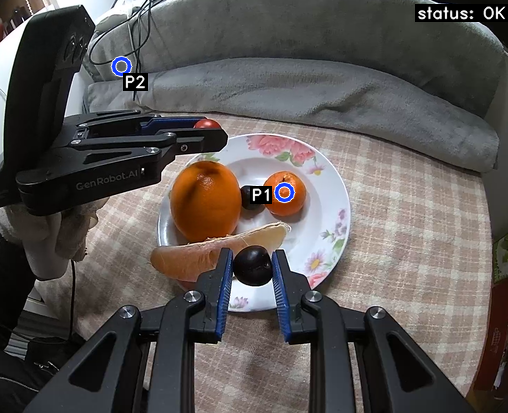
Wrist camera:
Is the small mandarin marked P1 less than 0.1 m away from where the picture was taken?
No
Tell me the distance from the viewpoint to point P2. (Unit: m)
0.328
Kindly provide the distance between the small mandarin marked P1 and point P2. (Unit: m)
0.455
